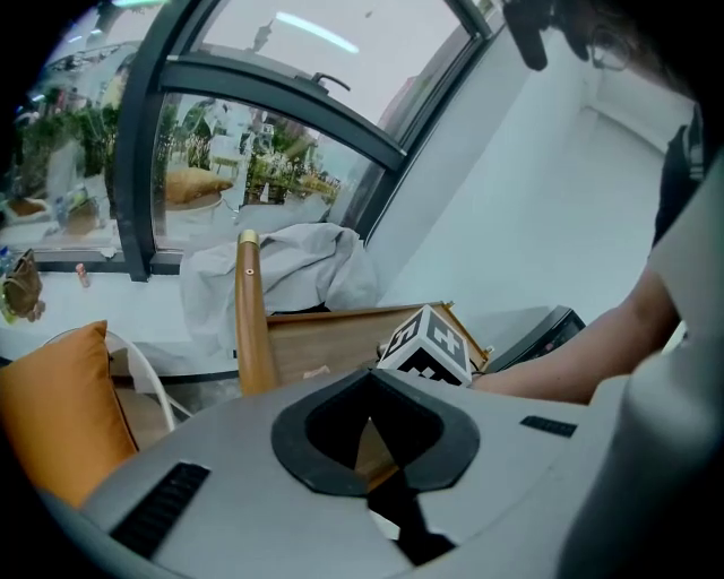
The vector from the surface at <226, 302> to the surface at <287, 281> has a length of 0.190 m.
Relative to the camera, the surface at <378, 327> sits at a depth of 0.398 m.
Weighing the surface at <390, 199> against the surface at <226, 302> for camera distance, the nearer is the surface at <226, 302>.
